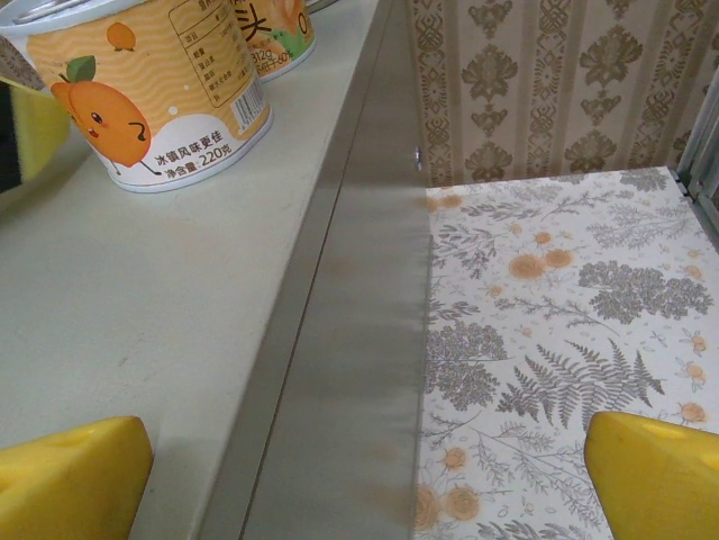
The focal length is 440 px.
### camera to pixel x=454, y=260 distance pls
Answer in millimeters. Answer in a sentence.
The depth of pixel x=454, y=260 is 573 mm.

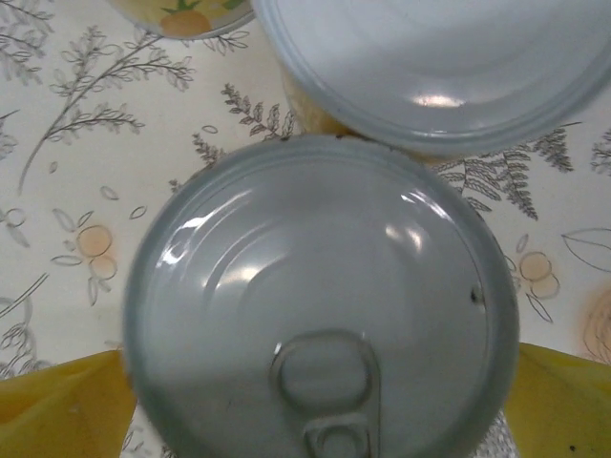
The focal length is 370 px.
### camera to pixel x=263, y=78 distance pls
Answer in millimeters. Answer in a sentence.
The depth of pixel x=263, y=78 is 125 mm.

